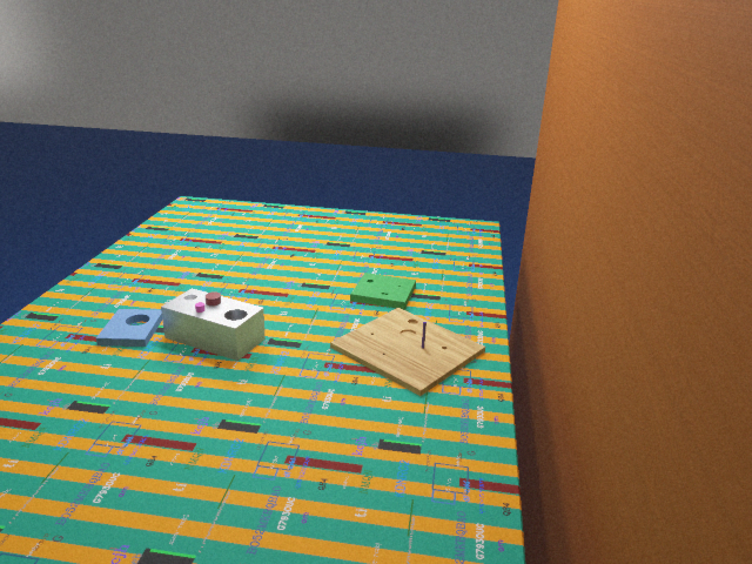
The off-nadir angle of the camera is 64 deg.
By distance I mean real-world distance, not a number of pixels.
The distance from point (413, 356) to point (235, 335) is 0.257 m.
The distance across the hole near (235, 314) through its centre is 0.035 m.
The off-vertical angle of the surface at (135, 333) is 89 deg.
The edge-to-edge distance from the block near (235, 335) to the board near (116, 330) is 0.020 m.
